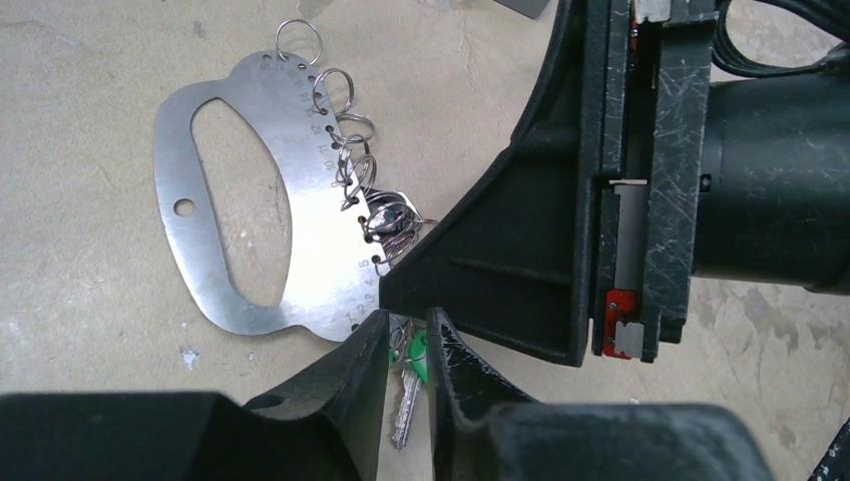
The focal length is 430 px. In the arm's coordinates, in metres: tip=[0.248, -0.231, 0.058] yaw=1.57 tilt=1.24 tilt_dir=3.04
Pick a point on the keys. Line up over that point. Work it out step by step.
Keys: at (405, 401)
Where the gripper would land: (381, 339)
Error right in the picture ≈ 0.012 m
Error up in the picture ≈ -0.025 m
Picture right, in the arm's axes = (cos(yaw), sin(yaw)) = (cos(1.57), sin(1.57)) = (0.001, 1.000)
Picture up, in the arm's axes = (-sin(yaw), cos(yaw)) = (-1.000, 0.001)
Move = error right * picture right + error up * picture up = 0.012 * (0.001, 1.000) + (-0.025) * (-1.000, 0.001) = (0.025, 0.012) m
New position = tip + move = (0.248, -0.231) + (0.025, 0.012) = (0.273, -0.219) m
Distance to move = sqrt(0.025^2 + 0.012^2) = 0.028 m
Lined up to begin with (within 0.02 m)? 0.028 >= 0.02, so no
